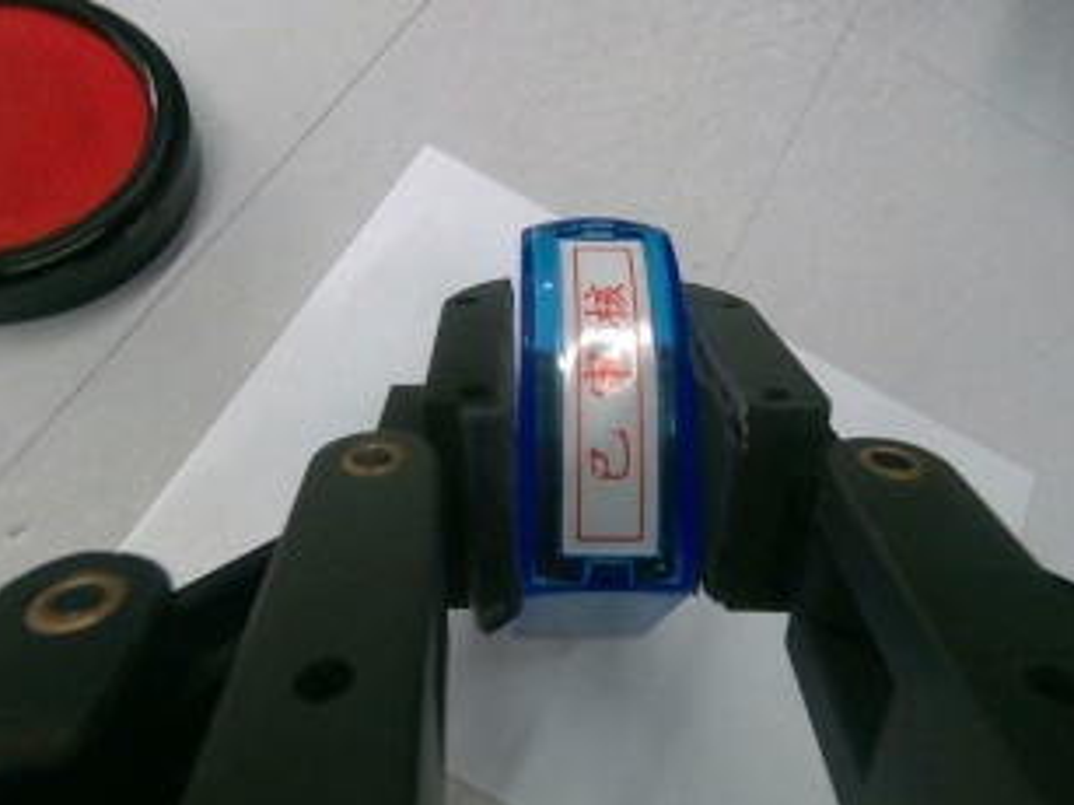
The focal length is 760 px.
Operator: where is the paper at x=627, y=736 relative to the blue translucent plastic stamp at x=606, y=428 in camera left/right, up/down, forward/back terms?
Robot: 0.8 cm to the right / 5.2 cm down / 4.7 cm forward
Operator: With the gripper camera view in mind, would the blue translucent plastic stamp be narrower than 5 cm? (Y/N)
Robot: Y
